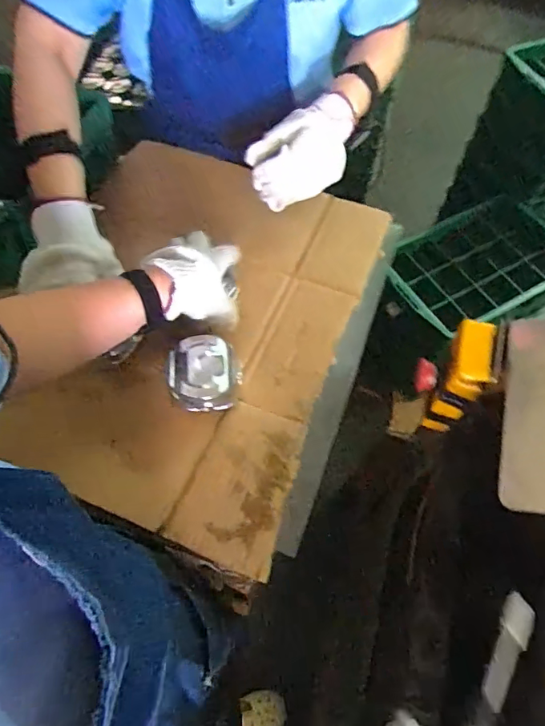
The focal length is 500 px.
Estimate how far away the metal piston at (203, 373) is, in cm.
58.6
